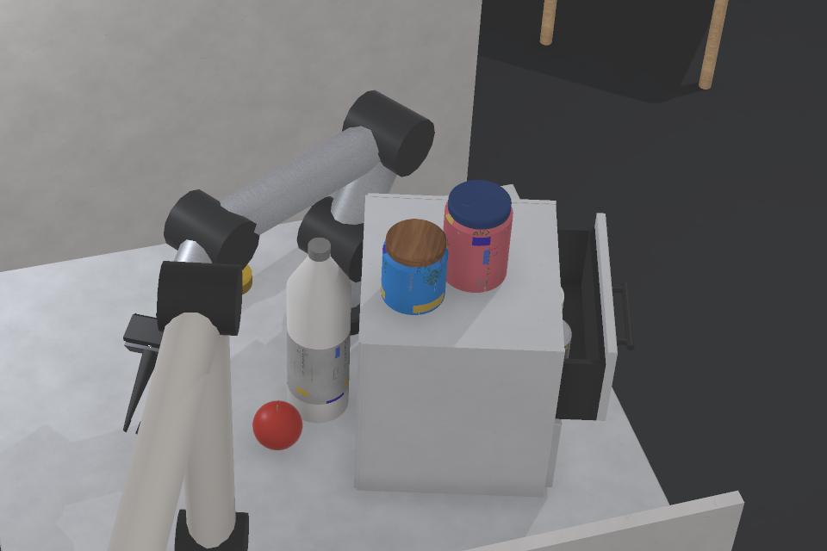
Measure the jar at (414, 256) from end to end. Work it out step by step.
Real size: about 12.2 cm
Opposite edges: (411, 314), (417, 219)
Size in pixels = sqrt((417 - 411)^2 + (314 - 219)^2) = 95 px
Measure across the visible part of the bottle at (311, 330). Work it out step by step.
Real size: about 8.6 cm
Opposite edges: (287, 330), (350, 330)
Size in pixels = 350 - 287 = 63 px
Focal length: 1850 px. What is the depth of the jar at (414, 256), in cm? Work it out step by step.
Depth = focal length * real size / size in pixels = 1850 * 12.2 / 95 = 237.6 cm
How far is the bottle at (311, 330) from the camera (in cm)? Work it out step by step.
Depth = focal length * real size / size in pixels = 1850 * 8.6 / 63 = 252.5 cm
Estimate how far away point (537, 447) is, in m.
2.478
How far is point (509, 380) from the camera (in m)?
2.382
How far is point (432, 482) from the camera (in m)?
2.535
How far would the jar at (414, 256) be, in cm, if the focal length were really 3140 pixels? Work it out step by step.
Depth = focal length * real size / size in pixels = 3140 * 12.2 / 95 = 403.2 cm
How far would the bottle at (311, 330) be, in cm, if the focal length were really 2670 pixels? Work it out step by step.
Depth = focal length * real size / size in pixels = 2670 * 8.6 / 63 = 364.5 cm
